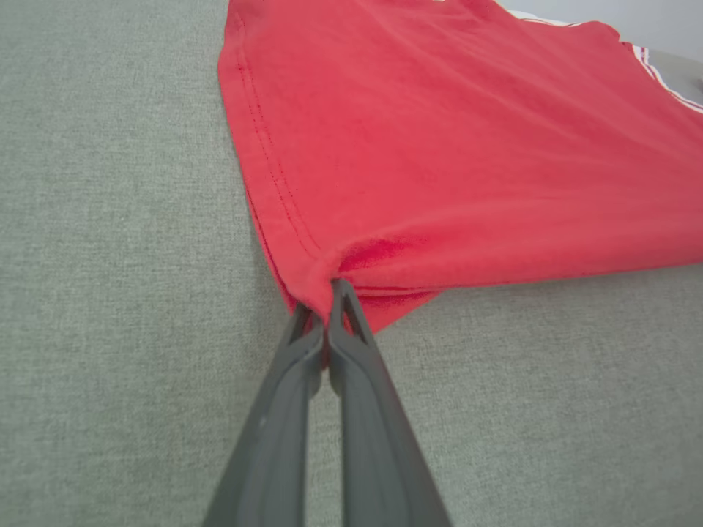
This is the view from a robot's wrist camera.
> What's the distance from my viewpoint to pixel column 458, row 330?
0.154m
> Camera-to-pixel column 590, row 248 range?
0.176m
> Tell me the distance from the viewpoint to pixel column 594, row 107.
0.250m
